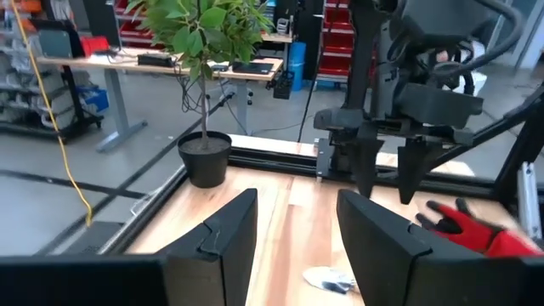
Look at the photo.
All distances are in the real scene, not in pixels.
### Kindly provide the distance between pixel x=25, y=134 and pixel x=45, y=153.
My estimate is 52.9 centimetres.

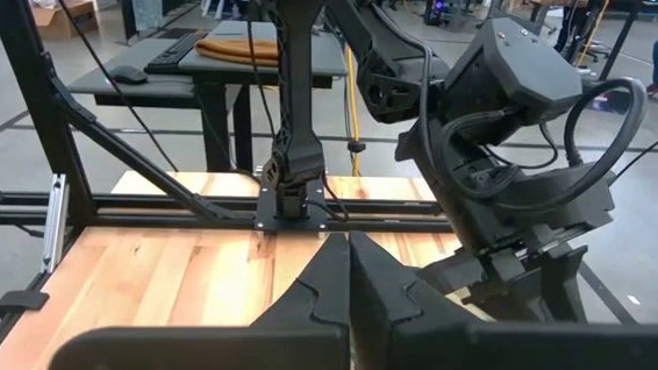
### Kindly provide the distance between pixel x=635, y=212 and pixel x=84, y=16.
My estimate is 616.9 centimetres.

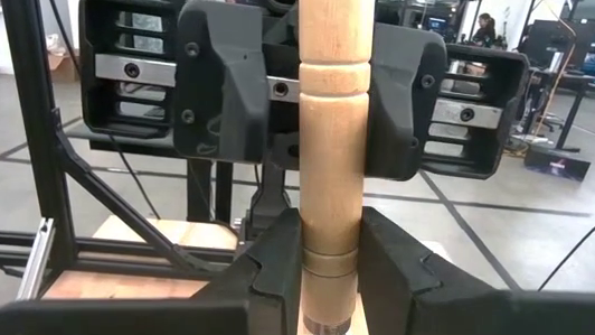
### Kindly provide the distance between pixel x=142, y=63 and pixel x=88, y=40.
My estimate is 2.2 centimetres.

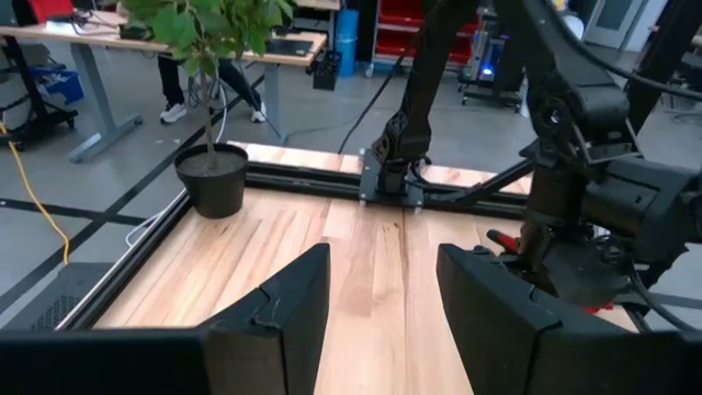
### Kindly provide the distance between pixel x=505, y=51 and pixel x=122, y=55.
My estimate is 434.2 centimetres.

